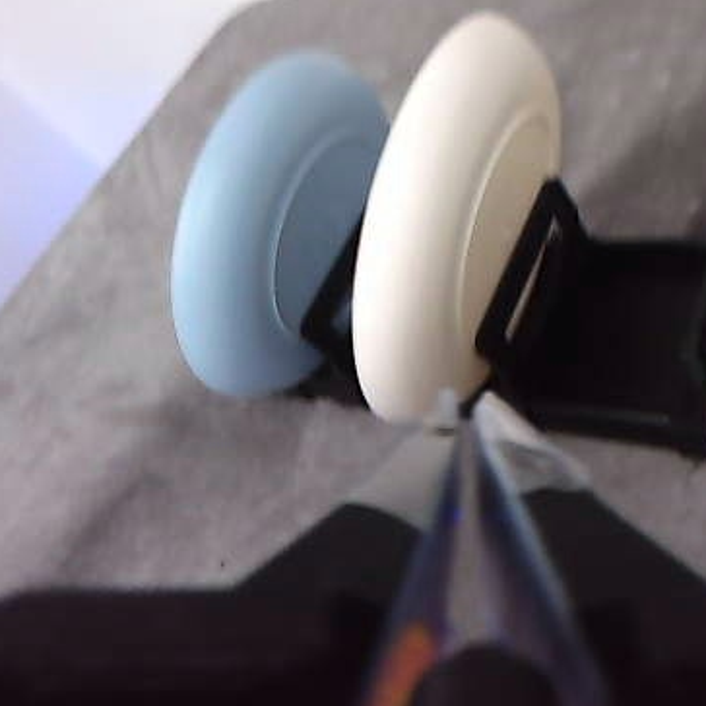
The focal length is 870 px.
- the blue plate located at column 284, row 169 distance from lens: 43.1 centimeters
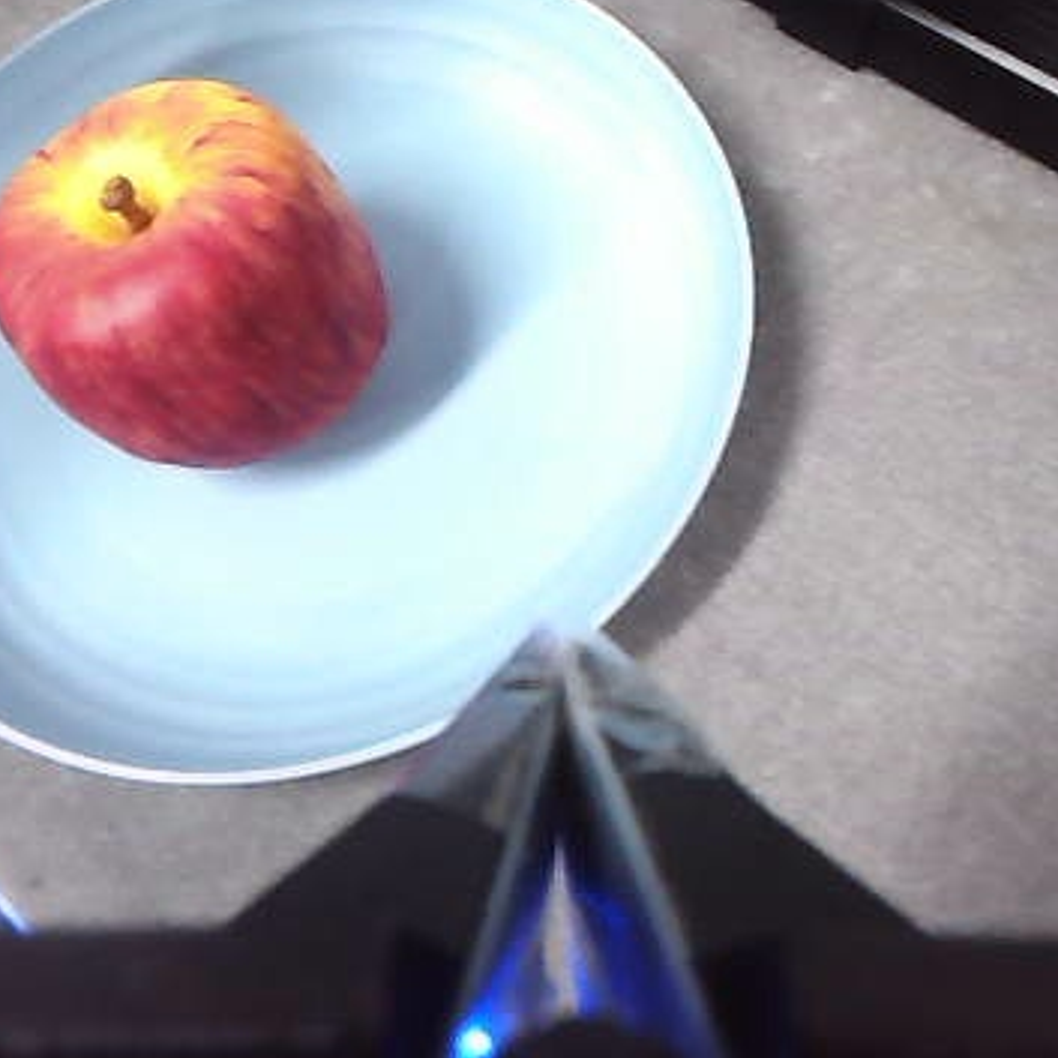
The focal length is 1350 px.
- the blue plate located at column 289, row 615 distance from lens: 27.7 centimeters
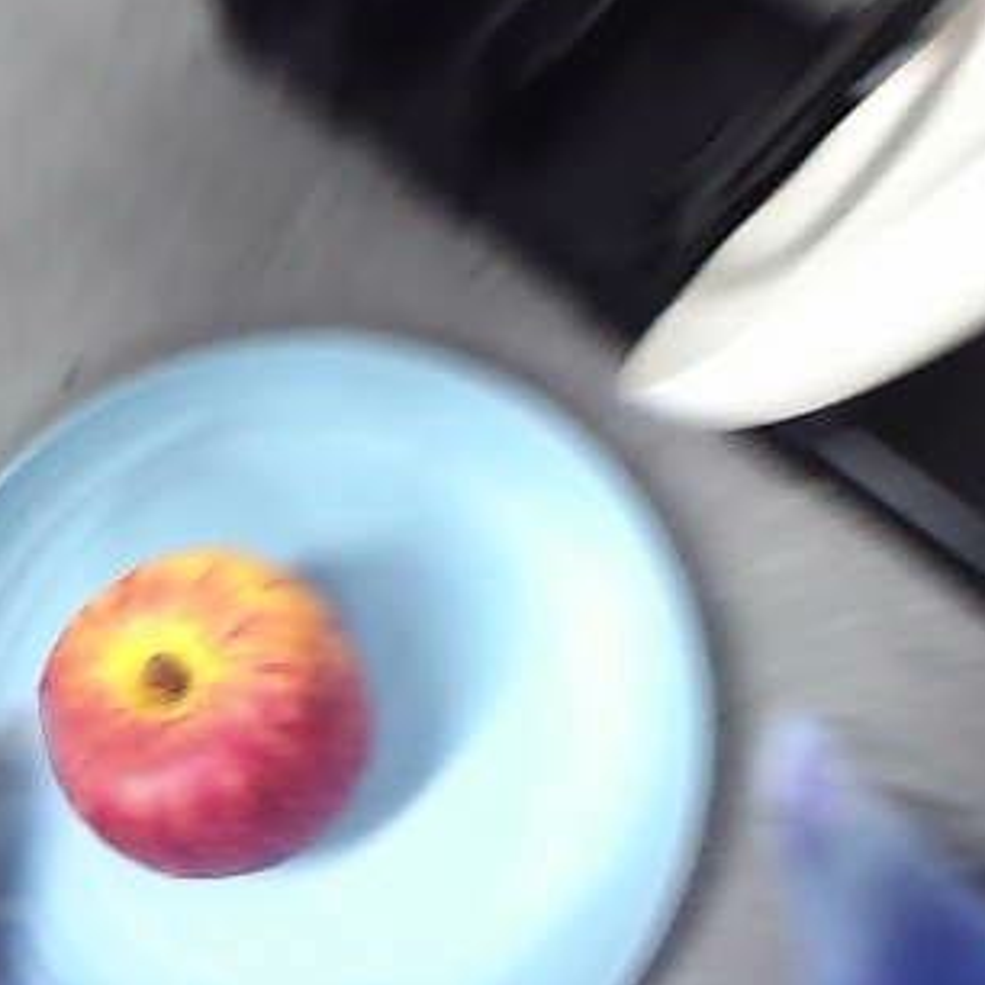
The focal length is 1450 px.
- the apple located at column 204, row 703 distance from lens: 30.4 centimeters
